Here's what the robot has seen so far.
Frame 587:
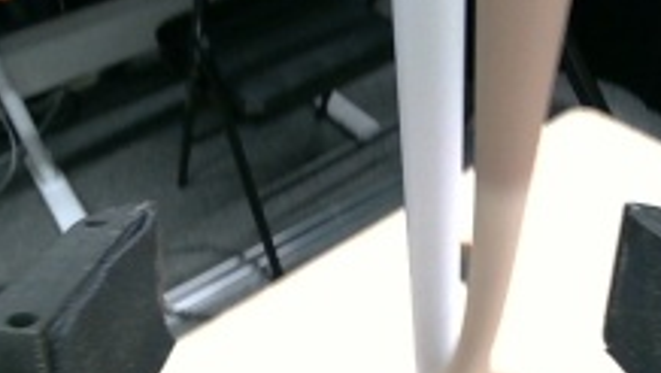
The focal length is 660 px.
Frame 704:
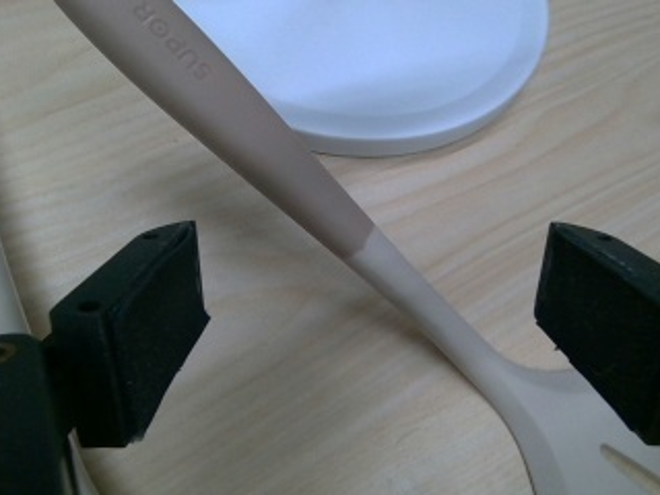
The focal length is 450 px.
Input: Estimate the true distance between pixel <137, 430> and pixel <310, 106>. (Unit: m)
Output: They're about 0.14 meters apart.
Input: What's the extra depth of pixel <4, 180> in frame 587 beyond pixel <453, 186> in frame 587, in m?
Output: It's 1.53 meters deeper.
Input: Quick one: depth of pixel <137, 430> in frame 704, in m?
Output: Around 0.07 meters.
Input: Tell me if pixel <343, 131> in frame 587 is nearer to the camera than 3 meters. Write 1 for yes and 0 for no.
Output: 1
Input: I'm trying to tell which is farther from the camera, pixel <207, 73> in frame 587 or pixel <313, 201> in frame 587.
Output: Pixel <313, 201> in frame 587.
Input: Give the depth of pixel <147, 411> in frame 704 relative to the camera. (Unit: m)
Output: It's roughly 0.08 meters from the lens.
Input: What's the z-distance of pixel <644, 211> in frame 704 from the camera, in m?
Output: I'd say 0.20 meters.
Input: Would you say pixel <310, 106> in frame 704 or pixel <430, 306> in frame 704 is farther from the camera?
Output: Probably pixel <310, 106> in frame 704.
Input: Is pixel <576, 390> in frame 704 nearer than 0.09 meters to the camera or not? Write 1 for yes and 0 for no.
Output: 0
